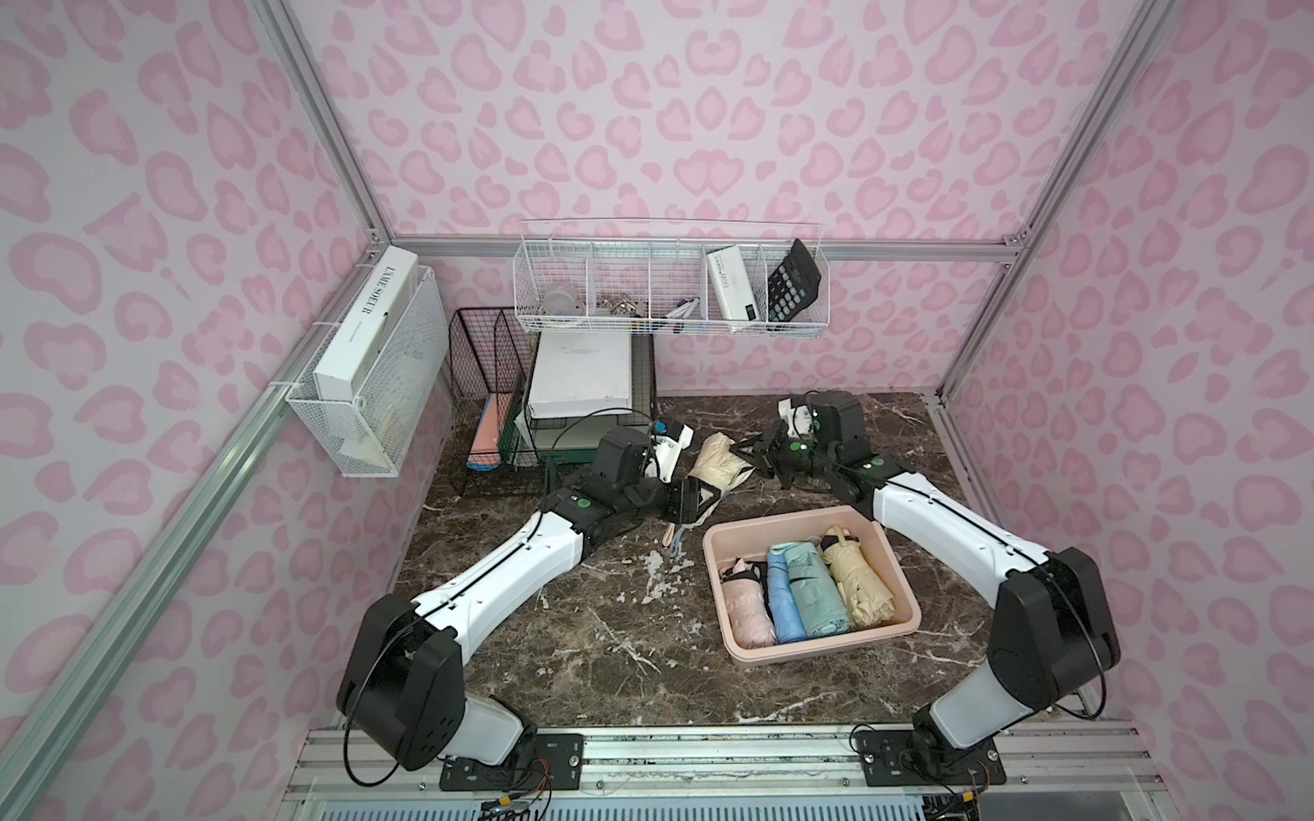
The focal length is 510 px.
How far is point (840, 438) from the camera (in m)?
0.669
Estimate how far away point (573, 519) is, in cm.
59.5
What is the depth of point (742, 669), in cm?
83.2
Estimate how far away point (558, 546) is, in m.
0.545
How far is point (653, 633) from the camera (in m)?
0.873
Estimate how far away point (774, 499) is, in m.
1.044
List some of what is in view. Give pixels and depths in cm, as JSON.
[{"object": "blue folded umbrella", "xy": [789, 627], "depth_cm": 79.3}, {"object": "mint green folded umbrella", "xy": [820, 609], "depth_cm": 76.8}, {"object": "pink folded umbrella", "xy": [752, 615], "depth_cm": 81.6}, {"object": "pink plastic storage box", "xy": [798, 581], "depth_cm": 82.4}, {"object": "black wire file rack", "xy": [508, 432], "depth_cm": 107.6}, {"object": "green document tray", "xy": [560, 440], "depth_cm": 69.6}]
